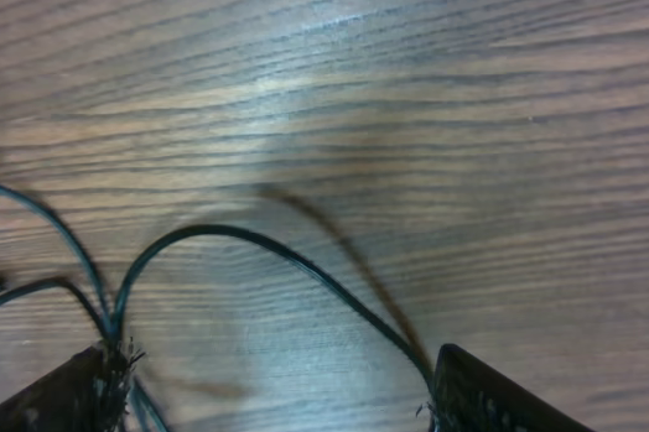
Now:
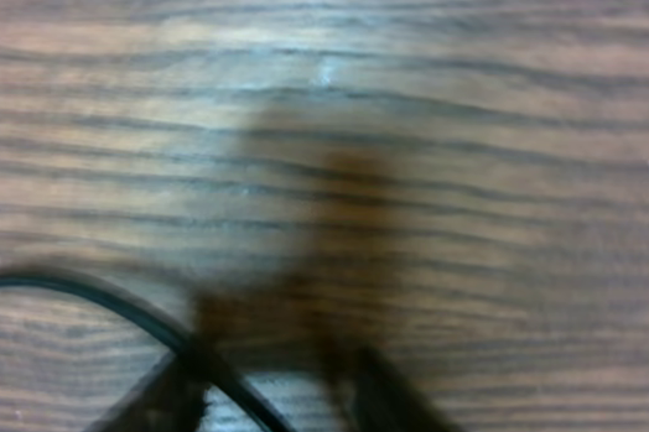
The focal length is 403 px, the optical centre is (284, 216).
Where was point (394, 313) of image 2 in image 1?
[397, 218]
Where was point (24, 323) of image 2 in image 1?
[201, 249]
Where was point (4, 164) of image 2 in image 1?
[182, 167]
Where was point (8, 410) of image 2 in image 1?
[198, 295]
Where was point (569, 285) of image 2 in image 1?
[493, 190]
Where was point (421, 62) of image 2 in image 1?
[394, 81]
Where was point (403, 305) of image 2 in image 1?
[401, 212]
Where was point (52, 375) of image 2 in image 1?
[219, 274]
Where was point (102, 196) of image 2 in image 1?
[234, 176]
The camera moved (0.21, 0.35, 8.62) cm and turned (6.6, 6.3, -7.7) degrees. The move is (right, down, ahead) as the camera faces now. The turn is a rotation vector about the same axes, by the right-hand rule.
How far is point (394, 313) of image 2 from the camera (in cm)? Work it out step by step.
Match in image 1: (397, 218)
Lens distortion: small
With the camera's turn undone = (397, 218) rotated by (-6.6, -6.3, 7.7) degrees = (347, 276)
Disparity in x = 347 - 394 = -47 px
Pixels from centre = 347 - 284 = 63 px
Depth = (focal length * move right - pixels from centre * move ahead) / disparity = (403 * 0.21 - 63 * 8.62) / (-47) = (84.63 - 543.06) / (-47) = -458.43 / (-47) = 9.8 cm
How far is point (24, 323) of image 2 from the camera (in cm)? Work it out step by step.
Match in image 1: (201, 249)
Lens distortion: small
With the camera's turn undone = (201, 249) rotated by (-6.6, -6.3, 7.7) degrees = (145, 283)
Disparity in x = 145 - 24 = 121 px
Pixels from centre = 145 - 284 = -139 px
Depth = (focal length * move right - pixels from centre * move ahead) / disparity = (403 * 0.21 - (-139) * 8.62) / 121 = (84.63 - (-1198.18)) / 121 = 1282.81 / 121 = 10.6 cm
